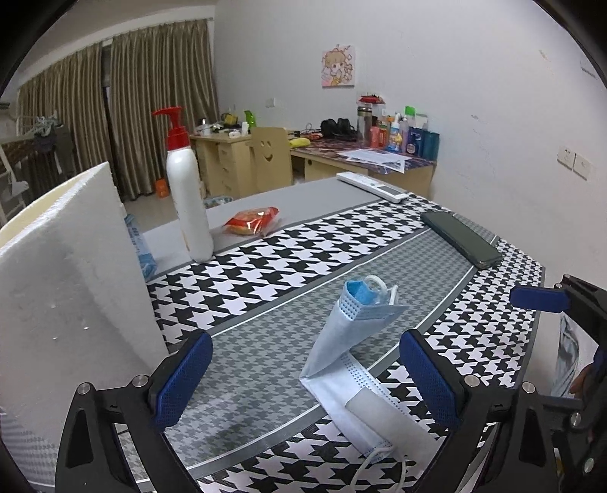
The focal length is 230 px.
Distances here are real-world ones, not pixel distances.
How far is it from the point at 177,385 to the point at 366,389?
0.12m

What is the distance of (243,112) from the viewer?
222.8 centimetres

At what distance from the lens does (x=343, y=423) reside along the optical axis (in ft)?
0.42

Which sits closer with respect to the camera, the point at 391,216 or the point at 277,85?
the point at 391,216

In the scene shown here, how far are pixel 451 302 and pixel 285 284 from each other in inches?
7.43

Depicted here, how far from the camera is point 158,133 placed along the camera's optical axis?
2.46 m

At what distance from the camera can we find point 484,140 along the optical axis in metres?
0.69

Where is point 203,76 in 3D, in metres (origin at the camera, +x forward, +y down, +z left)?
(2.338, -2.742, 1.481)

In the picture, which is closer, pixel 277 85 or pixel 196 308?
pixel 196 308

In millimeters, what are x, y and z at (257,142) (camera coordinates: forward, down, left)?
(1078, -632, 247)

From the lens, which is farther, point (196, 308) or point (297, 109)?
point (297, 109)

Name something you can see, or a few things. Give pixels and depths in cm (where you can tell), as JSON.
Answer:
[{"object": "foam box", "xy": [68, 284]}, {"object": "pump bottle", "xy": [189, 197], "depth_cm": 22.8}, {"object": "red snack packet", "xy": [252, 224], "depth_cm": 32.2}, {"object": "masks", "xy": [338, 340], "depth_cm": 13.3}]

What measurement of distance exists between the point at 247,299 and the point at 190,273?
3.62 inches

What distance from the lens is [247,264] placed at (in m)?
0.28

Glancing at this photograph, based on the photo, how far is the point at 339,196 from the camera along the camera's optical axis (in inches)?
17.91

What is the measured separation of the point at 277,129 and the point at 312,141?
0.828ft

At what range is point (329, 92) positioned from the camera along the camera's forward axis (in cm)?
124.5

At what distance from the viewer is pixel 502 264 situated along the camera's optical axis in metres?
0.28
